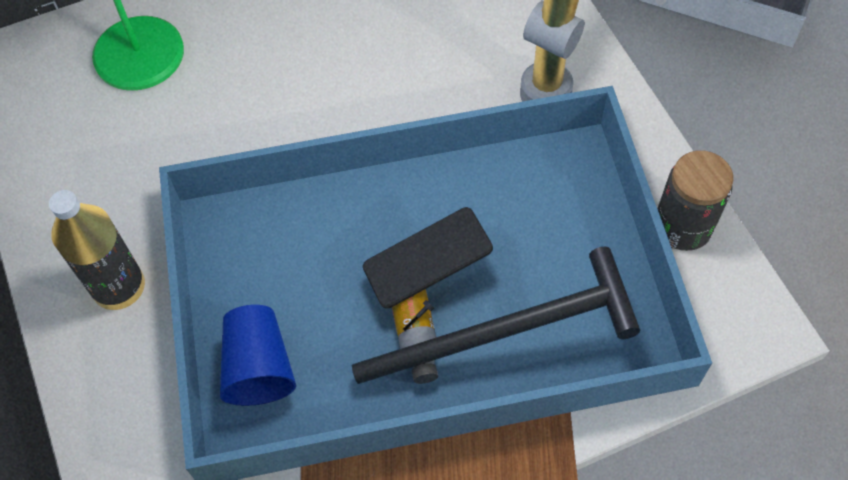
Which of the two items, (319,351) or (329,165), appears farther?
(329,165)

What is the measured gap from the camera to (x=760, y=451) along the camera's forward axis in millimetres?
2128

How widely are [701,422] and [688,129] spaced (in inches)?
29.49

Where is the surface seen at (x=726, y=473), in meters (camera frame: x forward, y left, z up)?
(2.108, -0.623, -0.481)

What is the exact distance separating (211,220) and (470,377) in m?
0.40

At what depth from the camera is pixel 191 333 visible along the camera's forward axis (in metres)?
1.26

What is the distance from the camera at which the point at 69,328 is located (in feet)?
4.22

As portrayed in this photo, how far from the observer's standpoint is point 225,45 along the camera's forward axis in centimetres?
149.6

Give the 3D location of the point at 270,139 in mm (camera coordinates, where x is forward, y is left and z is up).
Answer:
(1415, 212, 139)

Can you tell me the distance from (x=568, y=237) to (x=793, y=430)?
1.09 m

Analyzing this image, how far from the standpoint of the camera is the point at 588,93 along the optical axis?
1.34 m

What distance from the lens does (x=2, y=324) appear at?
142.1 centimetres

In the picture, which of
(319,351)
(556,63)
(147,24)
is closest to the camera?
(319,351)

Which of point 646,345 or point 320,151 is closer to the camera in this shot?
point 646,345

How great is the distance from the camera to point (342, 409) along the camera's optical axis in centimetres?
122.3

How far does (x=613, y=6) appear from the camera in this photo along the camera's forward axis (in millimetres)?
2707

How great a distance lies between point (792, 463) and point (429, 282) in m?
1.23
